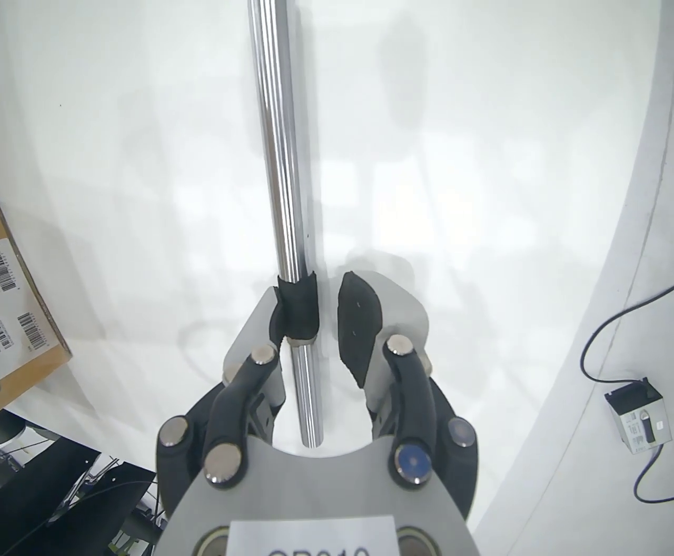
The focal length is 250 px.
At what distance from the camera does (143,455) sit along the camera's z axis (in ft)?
0.918

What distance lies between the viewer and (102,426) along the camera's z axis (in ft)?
0.889

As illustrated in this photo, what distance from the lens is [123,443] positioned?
0.277 meters

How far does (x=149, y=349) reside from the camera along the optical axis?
7.50 inches

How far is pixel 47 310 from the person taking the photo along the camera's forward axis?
20.1cm

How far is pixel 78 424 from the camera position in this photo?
288 mm

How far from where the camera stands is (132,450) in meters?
0.281

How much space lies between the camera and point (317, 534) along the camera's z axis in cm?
4.7
